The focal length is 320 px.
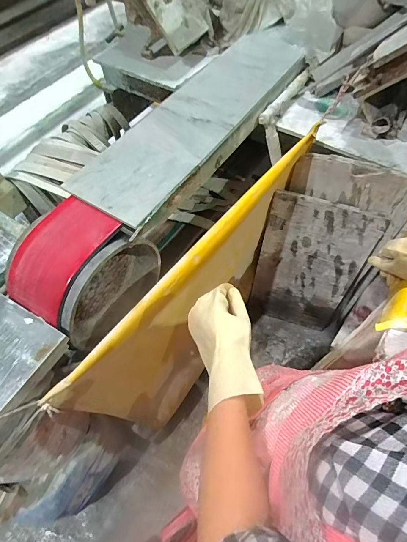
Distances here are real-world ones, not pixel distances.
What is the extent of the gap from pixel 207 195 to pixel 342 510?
897mm

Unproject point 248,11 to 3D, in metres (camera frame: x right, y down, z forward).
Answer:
(0.128, -0.736, 0.912)

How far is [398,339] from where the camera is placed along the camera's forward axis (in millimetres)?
480

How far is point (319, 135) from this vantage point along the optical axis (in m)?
0.820

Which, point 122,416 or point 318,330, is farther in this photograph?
point 318,330

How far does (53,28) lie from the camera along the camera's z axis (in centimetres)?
211.0

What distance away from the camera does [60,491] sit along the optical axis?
0.784 metres

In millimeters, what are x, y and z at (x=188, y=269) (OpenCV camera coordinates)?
(-31, -3, 652)

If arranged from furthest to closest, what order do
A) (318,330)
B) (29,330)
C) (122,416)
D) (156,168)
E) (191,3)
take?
(318,330), (191,3), (122,416), (156,168), (29,330)

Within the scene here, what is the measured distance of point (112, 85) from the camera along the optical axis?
120.3 cm

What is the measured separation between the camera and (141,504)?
3.406ft

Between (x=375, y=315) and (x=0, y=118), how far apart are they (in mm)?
2486

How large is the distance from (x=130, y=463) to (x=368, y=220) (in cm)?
105.0

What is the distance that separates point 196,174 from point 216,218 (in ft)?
0.949

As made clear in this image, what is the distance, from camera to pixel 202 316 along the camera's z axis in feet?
1.400

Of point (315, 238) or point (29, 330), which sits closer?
point (29, 330)

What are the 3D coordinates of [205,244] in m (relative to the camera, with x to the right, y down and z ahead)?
(0.005, -0.055, 0.654)

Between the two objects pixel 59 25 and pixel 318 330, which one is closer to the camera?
pixel 318 330

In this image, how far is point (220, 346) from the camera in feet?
1.315

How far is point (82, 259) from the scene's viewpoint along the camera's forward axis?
0.585 metres

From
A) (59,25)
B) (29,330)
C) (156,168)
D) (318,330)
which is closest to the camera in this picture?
(29,330)

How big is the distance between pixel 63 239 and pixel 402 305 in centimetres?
59.4

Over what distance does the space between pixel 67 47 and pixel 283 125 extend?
2.212 m
